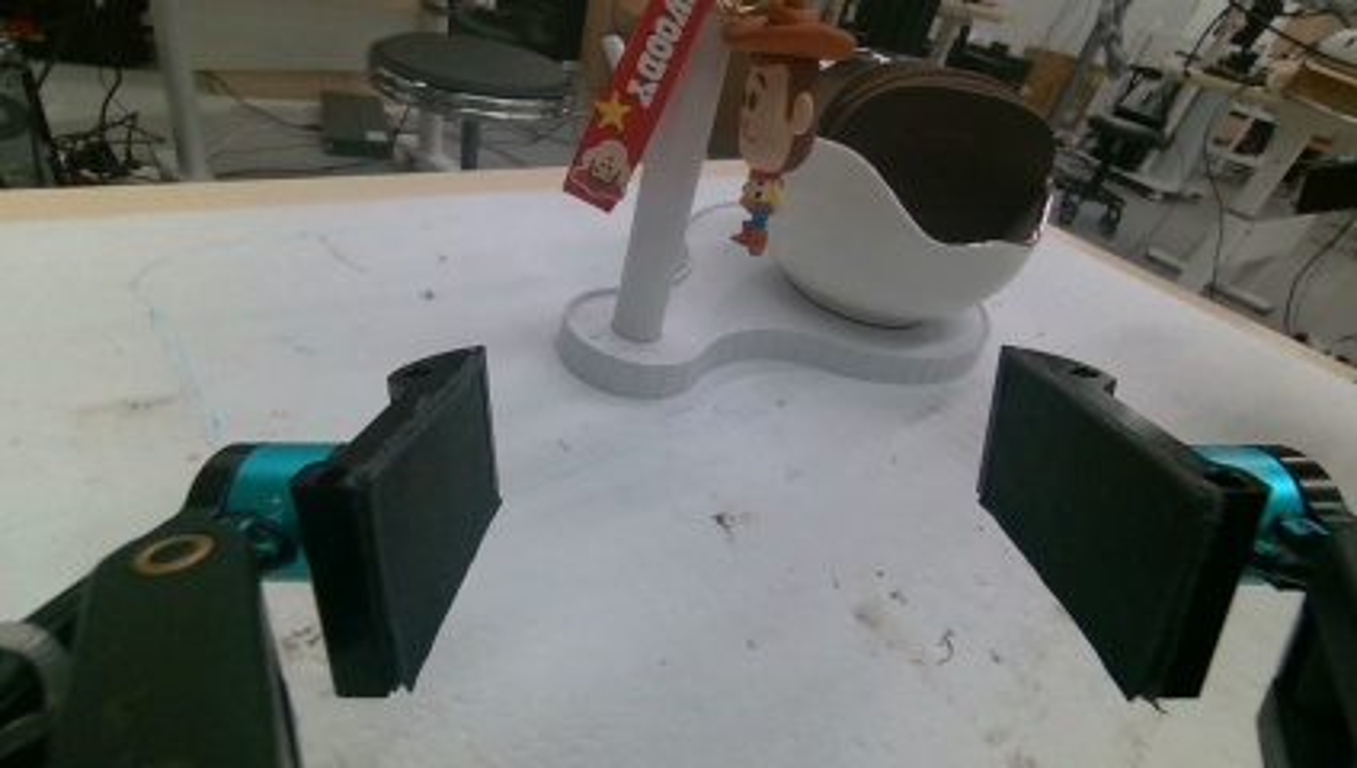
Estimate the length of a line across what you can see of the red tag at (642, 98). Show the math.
Physical size ~ 1.7 cm
Edges: (608, 82), (663, 108)
Size in pixels = sqrt((663 - 608)**2 + (108 - 82)**2) = 61 px
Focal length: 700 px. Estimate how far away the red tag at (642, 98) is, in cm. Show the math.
Distance from the camera = focal length * physical size / size in pixels = 700 * 1.7 / 61 = 19.5 cm
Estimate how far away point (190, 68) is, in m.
1.360
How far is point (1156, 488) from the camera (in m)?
0.071
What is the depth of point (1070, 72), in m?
3.390
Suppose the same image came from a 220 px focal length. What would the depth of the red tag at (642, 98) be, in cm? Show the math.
Distance from the camera = focal length * physical size / size in pixels = 220 * 1.7 / 61 = 6.1 cm
